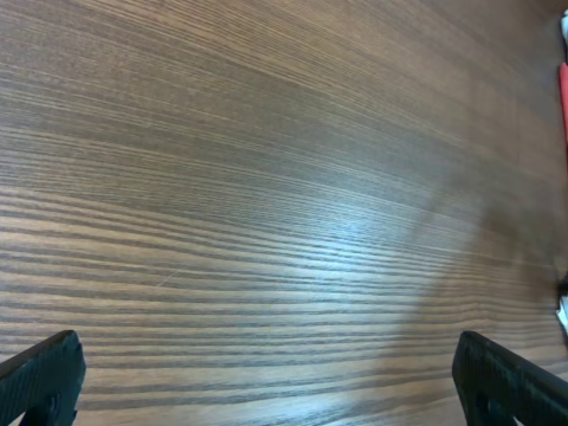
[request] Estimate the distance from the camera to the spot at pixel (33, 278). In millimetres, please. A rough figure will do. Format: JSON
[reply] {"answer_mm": 198}
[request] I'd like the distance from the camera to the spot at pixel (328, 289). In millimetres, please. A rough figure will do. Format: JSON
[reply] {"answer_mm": 309}
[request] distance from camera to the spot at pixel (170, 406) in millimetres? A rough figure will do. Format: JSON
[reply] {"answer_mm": 230}
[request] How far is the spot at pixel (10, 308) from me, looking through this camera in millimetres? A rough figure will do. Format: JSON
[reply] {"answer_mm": 191}
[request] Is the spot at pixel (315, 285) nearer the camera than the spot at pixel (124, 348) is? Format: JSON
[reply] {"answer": false}
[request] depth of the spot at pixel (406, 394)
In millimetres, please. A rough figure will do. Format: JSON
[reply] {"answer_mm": 346}
